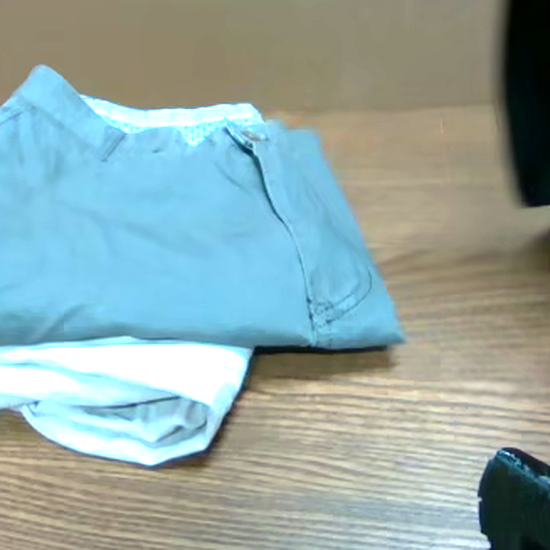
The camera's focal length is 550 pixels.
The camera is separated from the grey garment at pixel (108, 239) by 0.32 m.
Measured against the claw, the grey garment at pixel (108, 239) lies left.
